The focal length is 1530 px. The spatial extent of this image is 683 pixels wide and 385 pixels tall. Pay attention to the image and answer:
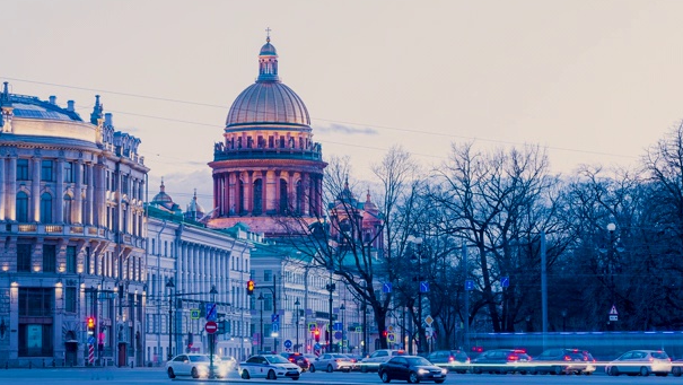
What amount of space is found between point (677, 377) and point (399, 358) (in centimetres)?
1355

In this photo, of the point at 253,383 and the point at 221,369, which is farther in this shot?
the point at 221,369

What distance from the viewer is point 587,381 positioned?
64294 millimetres

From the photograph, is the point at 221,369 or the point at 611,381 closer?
the point at 611,381

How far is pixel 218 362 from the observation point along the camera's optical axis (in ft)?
261

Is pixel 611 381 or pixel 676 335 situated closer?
pixel 611 381

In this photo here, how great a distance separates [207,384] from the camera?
210 ft

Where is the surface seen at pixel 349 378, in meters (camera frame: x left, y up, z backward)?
(-0.38, -8.93, -73.55)

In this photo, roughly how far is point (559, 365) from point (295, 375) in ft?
47.7

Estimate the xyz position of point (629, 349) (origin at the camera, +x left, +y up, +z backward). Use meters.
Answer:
(-14.81, -8.07, -78.92)

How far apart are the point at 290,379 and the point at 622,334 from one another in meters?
18.6

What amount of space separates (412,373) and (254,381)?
25.8 ft

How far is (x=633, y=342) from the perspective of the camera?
78356mm

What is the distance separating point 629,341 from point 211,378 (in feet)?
71.3

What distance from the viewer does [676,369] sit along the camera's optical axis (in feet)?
240

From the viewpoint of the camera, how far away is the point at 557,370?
257 feet

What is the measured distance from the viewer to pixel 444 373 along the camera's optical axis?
2526 inches

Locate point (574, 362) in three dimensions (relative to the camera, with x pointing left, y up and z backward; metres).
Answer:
(-11.87, -8.70, -78.29)

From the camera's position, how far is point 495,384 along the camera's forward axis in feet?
198

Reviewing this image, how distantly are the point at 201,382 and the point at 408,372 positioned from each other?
9.73m

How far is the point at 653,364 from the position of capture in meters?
73.8
